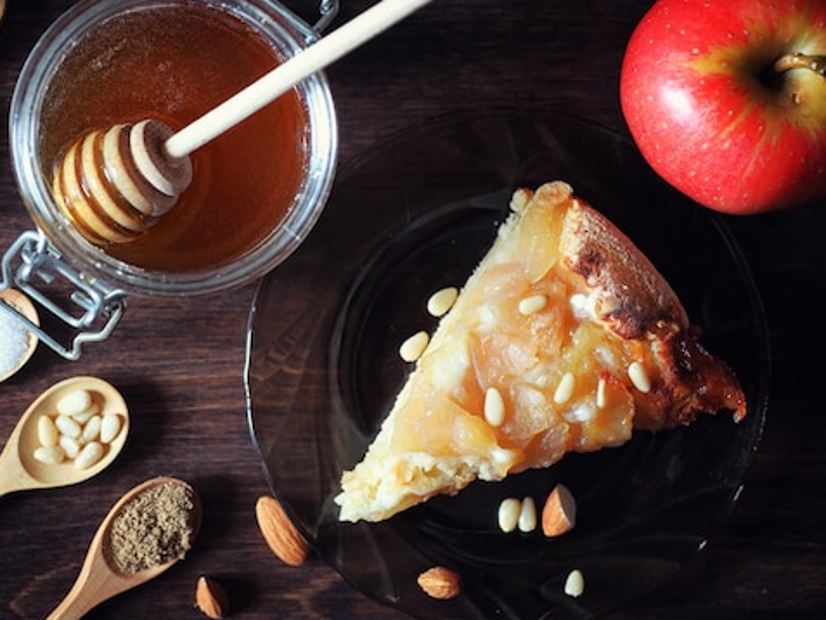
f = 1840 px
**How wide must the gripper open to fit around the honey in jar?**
76 mm, roughly.

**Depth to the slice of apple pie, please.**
538 mm.

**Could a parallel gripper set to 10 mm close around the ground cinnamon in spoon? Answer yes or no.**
no

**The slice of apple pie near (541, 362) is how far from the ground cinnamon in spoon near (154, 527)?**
Around 129 mm, point to point.

